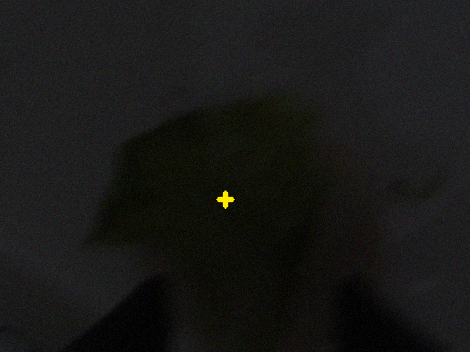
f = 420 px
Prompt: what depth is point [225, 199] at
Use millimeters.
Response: Point [225, 199] appears at a camera distance of 111 millimetres.

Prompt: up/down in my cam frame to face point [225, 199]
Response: From the wrist cam's viewpoint, getting the tool on point [225, 199] means going up.

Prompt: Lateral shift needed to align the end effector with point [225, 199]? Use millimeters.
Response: To be in line with point [225, 199], the fingertips should slide 7 millimetres left.

